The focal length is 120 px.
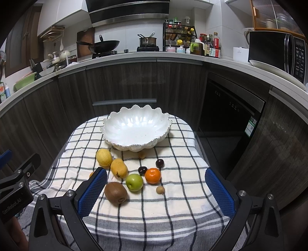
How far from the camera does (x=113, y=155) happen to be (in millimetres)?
405

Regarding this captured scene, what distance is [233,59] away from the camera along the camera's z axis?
737 mm

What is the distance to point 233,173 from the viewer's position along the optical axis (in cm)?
52.8

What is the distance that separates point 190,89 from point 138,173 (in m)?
0.813

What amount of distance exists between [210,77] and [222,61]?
0.241 meters

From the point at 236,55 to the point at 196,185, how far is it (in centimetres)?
98.8

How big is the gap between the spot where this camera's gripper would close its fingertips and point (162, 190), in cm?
19.9

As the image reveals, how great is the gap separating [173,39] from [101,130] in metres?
1.263

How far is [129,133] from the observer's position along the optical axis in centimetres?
50.4

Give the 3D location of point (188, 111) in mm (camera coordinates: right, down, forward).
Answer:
(293, -191, 1034)

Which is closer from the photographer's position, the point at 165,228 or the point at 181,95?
the point at 165,228

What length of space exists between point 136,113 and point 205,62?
68.7 cm

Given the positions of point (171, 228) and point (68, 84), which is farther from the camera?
point (68, 84)

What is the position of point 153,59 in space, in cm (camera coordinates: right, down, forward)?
(-2.2, -54.4, 76.5)

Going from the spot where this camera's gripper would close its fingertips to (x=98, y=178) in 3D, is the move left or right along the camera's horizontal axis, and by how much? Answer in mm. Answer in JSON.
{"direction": "left", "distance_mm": 51}

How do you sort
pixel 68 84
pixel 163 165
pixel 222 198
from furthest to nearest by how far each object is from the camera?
pixel 68 84, pixel 163 165, pixel 222 198

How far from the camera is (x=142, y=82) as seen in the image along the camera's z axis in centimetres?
87.9

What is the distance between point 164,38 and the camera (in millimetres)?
967

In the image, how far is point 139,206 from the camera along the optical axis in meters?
0.264

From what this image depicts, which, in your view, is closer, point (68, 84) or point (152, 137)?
point (152, 137)

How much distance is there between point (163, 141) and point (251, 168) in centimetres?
42.3

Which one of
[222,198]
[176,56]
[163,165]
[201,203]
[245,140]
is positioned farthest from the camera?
[176,56]

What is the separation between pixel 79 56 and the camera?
1.080 m

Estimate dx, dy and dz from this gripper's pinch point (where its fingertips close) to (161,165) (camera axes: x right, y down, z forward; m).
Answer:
(0.017, 0.066, 0.236)

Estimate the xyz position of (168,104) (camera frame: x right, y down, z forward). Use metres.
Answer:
(0.112, -0.241, 0.997)

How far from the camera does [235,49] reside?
0.613 m

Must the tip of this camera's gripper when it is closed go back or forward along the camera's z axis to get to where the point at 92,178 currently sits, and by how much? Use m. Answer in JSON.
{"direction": "back", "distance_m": 0.045}
